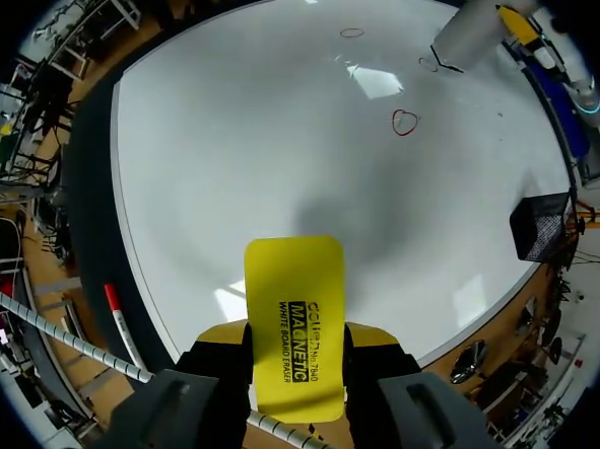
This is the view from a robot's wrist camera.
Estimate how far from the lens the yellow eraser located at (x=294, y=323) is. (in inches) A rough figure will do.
It's 4 in away.

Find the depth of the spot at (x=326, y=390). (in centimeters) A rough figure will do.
Close to 8 cm.

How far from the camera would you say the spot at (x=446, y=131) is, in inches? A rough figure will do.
It's roughly 7 in from the lens.

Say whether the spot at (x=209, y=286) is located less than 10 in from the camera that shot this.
Yes.

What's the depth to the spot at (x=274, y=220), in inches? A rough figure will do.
8 in or so.

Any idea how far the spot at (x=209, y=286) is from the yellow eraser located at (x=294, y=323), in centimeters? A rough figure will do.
Looks like 13 cm.

